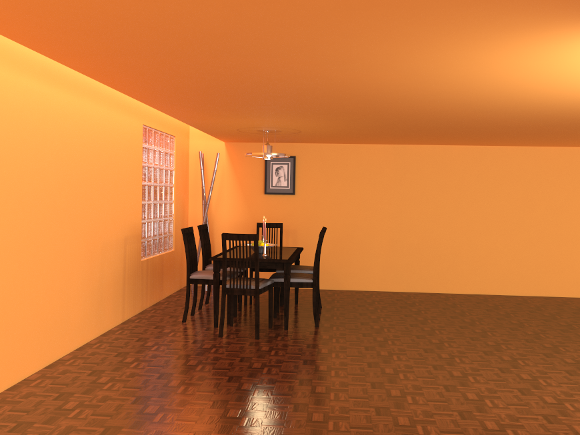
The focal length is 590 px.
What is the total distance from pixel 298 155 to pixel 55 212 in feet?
11.9

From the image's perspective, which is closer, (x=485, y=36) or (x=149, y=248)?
(x=485, y=36)

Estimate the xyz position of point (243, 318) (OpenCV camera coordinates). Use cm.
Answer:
(-42, 89, 525)

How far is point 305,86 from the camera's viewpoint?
132 inches

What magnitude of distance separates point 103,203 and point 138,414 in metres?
2.04

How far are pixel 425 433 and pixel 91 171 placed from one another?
2.91 m

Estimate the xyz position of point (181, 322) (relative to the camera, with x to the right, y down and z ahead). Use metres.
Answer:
(-0.92, 0.89, 5.04)

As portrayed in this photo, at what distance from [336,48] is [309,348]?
7.88 ft

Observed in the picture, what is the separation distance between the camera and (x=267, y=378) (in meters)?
3.52

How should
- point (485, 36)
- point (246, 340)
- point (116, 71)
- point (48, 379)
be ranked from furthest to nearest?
point (246, 340), point (48, 379), point (116, 71), point (485, 36)

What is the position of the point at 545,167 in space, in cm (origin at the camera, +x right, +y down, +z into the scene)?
(291, -57, 671)

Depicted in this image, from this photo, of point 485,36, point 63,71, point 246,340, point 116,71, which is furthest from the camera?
point 246,340

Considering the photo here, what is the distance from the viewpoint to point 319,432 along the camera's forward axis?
8.98 ft

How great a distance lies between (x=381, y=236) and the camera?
6887 millimetres

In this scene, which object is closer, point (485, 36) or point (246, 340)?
point (485, 36)

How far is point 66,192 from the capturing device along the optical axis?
154 inches

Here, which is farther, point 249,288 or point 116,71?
point 249,288

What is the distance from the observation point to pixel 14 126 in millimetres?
3269

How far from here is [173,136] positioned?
21.1ft

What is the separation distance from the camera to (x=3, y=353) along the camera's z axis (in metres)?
3.21

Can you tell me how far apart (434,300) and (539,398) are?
3.13m

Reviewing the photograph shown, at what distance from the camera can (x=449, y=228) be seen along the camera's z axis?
682cm

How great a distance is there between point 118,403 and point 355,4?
2291 mm
